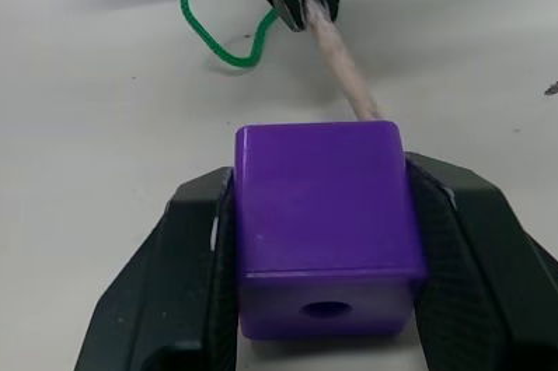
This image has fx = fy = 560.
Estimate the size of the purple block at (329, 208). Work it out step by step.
Actual size ≈ 3.5 cm
Opposite edges: (327, 124), (334, 335)
Size in pixels = √((334 - 327)² + (335 - 124)²) = 211 px
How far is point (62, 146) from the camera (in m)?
0.13
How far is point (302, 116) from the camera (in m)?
0.13
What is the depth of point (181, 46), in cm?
14.9
